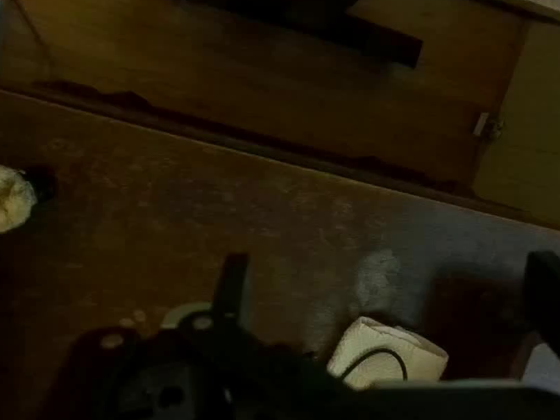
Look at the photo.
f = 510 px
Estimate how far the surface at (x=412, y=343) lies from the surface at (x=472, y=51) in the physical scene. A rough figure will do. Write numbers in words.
Four feet.
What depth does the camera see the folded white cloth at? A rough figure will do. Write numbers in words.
Two feet.
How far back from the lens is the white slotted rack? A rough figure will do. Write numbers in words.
No white slotted rack visible.
